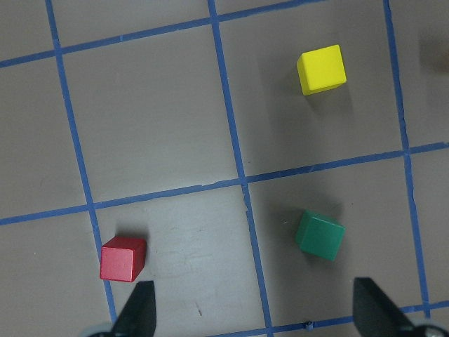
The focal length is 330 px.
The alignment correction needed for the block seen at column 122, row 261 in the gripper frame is 161mm to the left and 105mm down.
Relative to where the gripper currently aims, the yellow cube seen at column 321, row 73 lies 109mm to the right and 152mm up.
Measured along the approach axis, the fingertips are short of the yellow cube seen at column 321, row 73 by 283mm.
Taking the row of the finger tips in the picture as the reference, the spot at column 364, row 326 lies below it.
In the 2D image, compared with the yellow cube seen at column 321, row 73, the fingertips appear lower.
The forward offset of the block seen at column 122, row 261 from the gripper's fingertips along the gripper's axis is 287mm.
